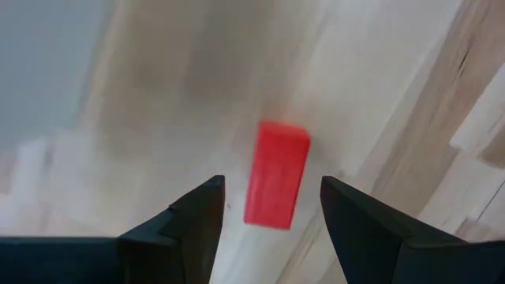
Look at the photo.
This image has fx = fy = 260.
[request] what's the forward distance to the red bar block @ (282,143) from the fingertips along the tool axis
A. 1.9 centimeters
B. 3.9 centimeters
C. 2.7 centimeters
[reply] B
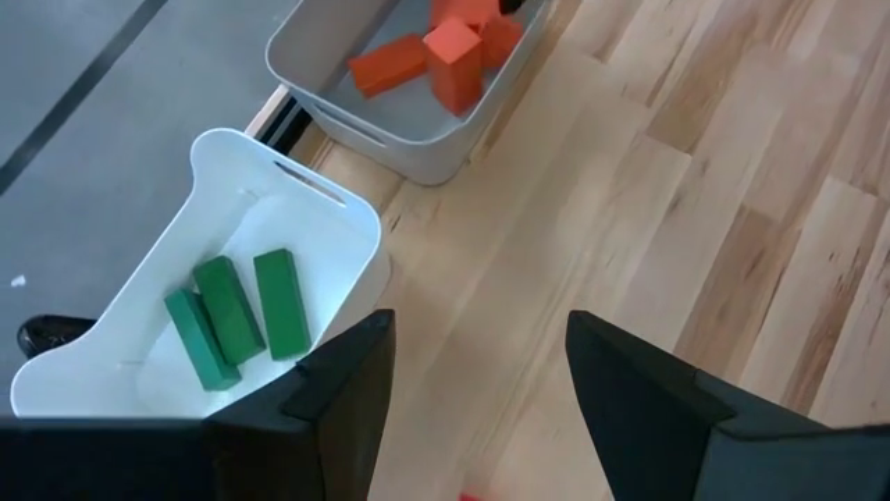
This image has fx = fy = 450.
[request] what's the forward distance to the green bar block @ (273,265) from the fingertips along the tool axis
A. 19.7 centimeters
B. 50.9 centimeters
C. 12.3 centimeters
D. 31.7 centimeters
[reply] A
